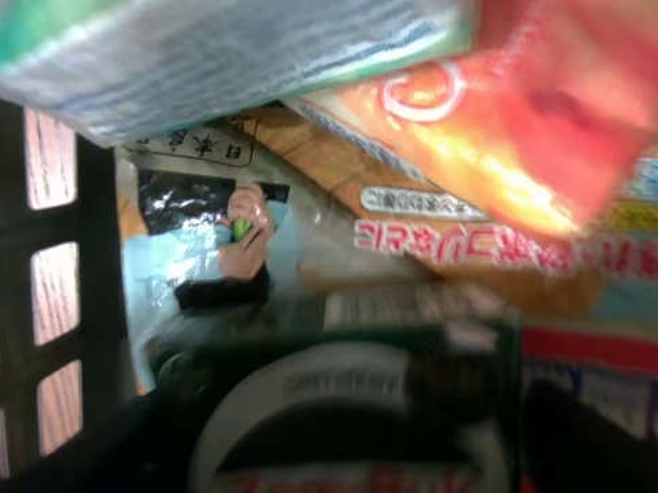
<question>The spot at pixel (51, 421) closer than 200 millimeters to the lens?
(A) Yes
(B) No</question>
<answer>A</answer>
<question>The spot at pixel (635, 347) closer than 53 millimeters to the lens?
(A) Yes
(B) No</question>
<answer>B</answer>
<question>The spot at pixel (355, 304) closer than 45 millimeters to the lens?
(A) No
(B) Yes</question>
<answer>A</answer>
